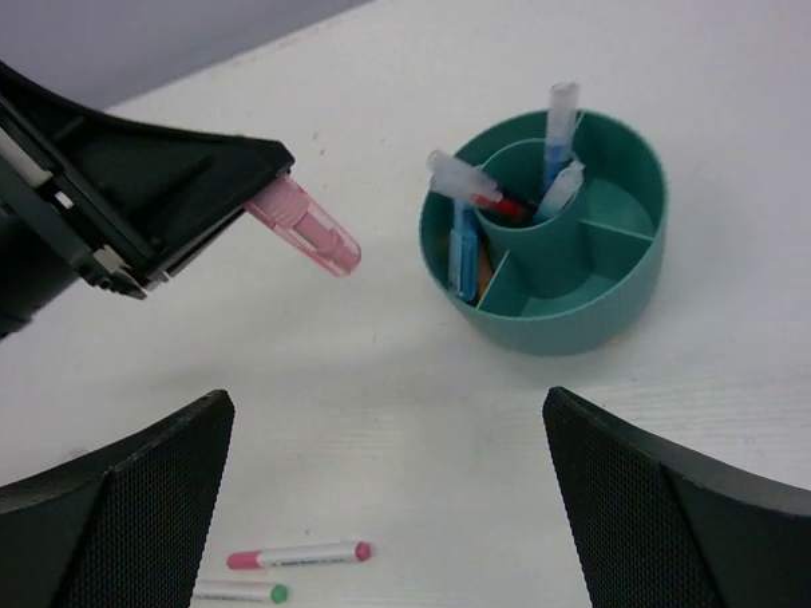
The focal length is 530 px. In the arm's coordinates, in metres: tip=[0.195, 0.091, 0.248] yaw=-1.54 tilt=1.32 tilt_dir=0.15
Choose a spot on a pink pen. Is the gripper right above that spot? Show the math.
Pink pen: pixel (283, 206)
Spot straight below the gripper: (543, 490)
Error right in the image ≈ -0.069 m
Error up in the image ≈ 0.105 m
Image right, in the arm's axes = (cos(yaw), sin(yaw)) = (cos(-1.54), sin(-1.54)) = (0.031, -1.000)
Image up, in the arm's axes = (-sin(yaw), cos(yaw)) = (1.000, 0.031)
Move = error right × image right + error up × image up = -0.069 × (0.031, -1.000) + 0.105 × (1.000, 0.031) = (0.103, 0.072) m
Target = tip + move = (0.195, 0.091) + (0.103, 0.072) = (0.298, 0.163) m
Length of the move = √(0.103² + 0.072²) = 0.126 m
Lined up (within 0.02 m)? 0.126 ≥ 0.02, so no
